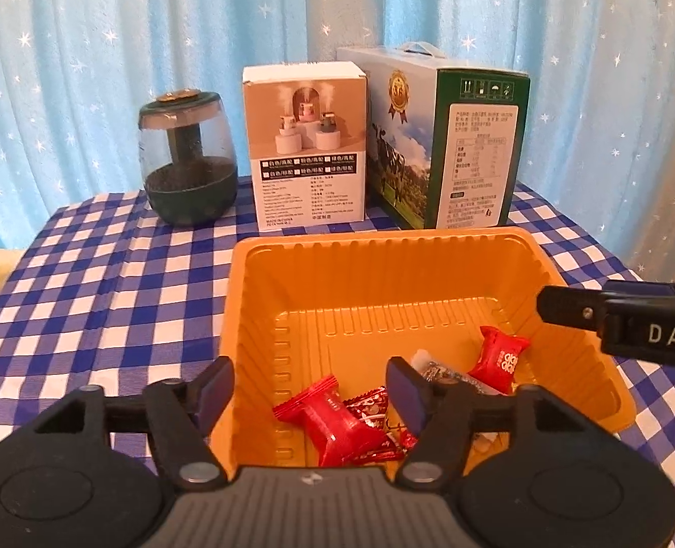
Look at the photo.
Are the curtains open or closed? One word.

Closed

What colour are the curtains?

The curtains are light blue.

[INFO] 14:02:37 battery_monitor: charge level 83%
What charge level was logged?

The logged charge level was 83%.

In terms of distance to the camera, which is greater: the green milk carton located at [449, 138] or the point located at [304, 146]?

the point located at [304, 146]

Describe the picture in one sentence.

A black gripper is in front of an orange tray holding a few wrapped snacks, on a checked tablecloth with two boxes and a clear-sided container behind it.

